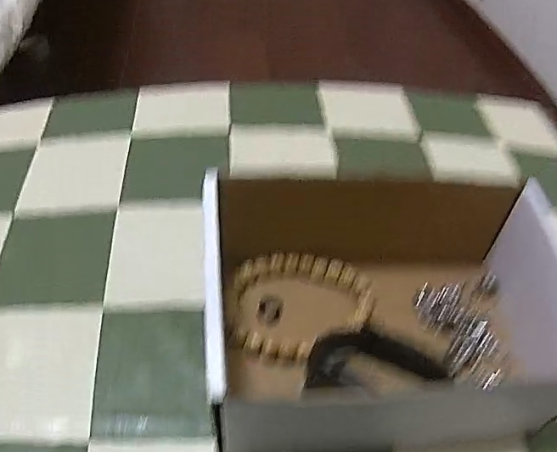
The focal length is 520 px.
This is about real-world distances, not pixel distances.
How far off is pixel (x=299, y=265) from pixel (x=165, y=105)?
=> 199 mm
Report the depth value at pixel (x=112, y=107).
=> 411 mm
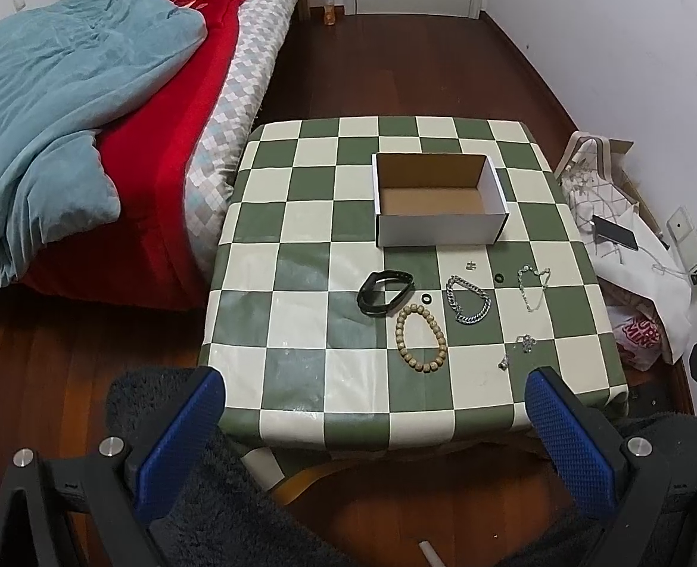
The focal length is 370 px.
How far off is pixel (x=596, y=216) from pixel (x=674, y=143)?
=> 362 mm
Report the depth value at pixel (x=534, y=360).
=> 417 mm
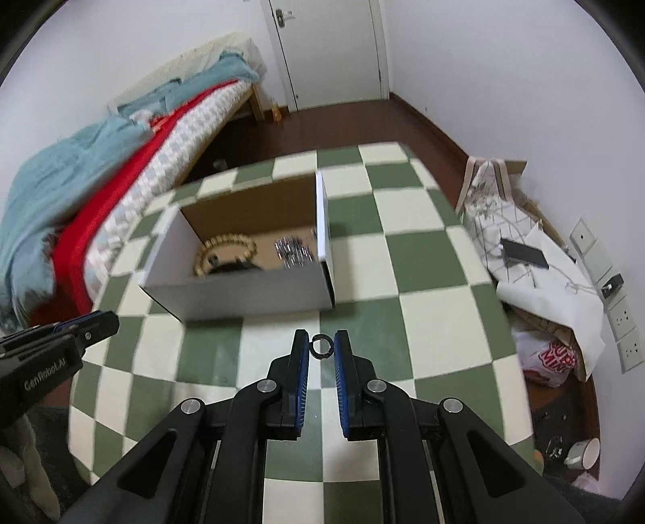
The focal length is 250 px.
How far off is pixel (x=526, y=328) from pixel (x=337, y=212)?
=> 557 mm
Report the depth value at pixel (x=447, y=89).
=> 916 mm
